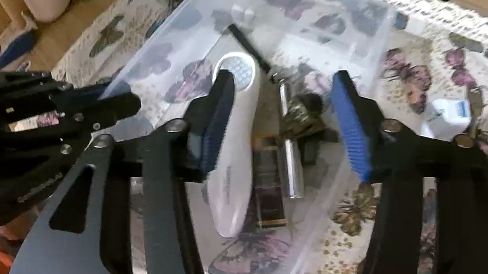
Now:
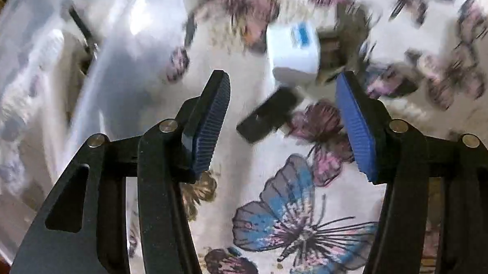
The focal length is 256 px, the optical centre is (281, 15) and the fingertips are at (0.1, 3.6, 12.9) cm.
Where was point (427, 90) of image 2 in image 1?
out of view
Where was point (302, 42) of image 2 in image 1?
[462, 113]
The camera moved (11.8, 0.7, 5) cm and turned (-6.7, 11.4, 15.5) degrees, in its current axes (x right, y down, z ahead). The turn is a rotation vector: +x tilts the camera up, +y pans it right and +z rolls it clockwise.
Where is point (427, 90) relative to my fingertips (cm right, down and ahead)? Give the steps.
In image 1: out of view, so can't triangulate
Depth by eye: about 15.8 cm
Right of the camera: about 10.6 cm
Down from the camera: about 5.4 cm
Offset = (right, down, depth) - fingertips = (10.6, 5.4, 15.8) - (0.1, 3.6, 12.9) = (10.5, 1.8, 2.9) cm
Is that point where the fingertips would close? no
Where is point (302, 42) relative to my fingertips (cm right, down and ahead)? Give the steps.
In image 1: (462, 113)
Lens distortion: too large to triangulate
Depth by eye: about 14.7 cm
Right of the camera = (x - centre x) * depth / focal length = (302 - 281) * 14.7 / 256 = 1.2 cm
Down from the camera = (y - centre y) * depth / focal length = (42 - 15) * 14.7 / 256 = 1.6 cm
Offset = (right, down, depth) - fingertips = (1.2, 1.6, 14.7) - (0.1, 3.6, 12.9) = (1.1, -2.0, 1.8) cm
Is that point where the fingertips would close? no
